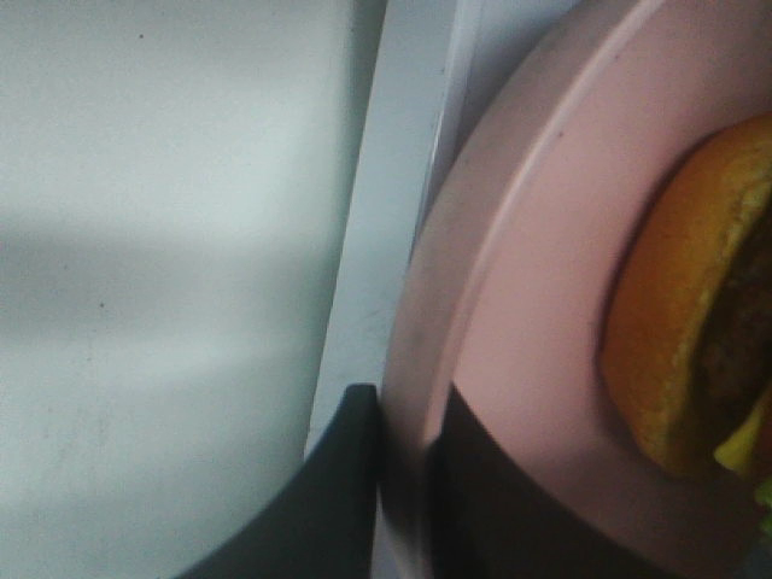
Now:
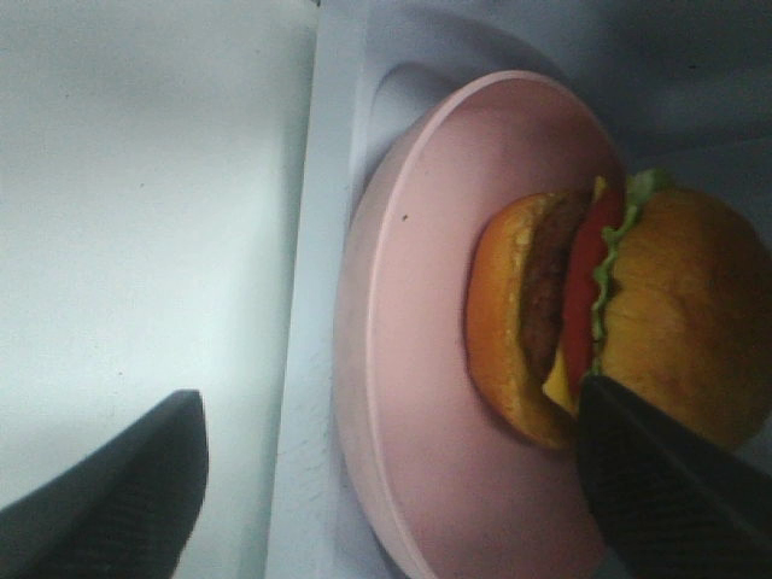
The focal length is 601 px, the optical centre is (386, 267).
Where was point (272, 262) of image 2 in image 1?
[320, 174]
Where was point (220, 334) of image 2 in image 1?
[239, 269]
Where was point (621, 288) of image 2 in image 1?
out of view
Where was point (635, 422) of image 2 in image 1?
on the gripper
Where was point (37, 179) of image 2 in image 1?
out of view
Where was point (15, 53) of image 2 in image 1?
out of view
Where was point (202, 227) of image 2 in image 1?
[223, 115]
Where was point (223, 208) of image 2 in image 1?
[257, 89]
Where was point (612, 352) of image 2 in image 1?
out of view
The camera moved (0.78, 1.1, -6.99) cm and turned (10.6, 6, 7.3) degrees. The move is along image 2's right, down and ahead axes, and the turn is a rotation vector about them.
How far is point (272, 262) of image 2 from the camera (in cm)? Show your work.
In image 1: (320, 174)
Lens distortion: small
Corrected for the turn = (320, 174) rotated by (-10.6, -6, -7.3) degrees = (252, 298)
Shift in y = 298 − 262 = 36 px
Pixels from centre = 298 − 267 = 31 px
Depth = (focal length × move down − pixels from centre × move ahead) ÷ shift = (601 × 1.1 − 31 × (-6.99)) ÷ 36 = (661.1 − (-216.69)) ÷ 36 = 877.79 ÷ 36 = 24.4 cm
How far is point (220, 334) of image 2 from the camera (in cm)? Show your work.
In image 1: (239, 269)
Lens distortion: small
Corrected for the turn = (239, 269) rotated by (-10.6, -6, -7.3) degrees = (175, 407)
Shift in y = 407 − 334 = 73 px
Pixels from centre = 407 − 267 = 140 px
Depth = (focal length × move down − pixels from centre × move ahead) ÷ shift = (601 × 1.1 − 140 × (-6.99)) ÷ 73 = (661.1 − (-978.6)) ÷ 73 = 1639.7 ÷ 73 = 22.5 cm
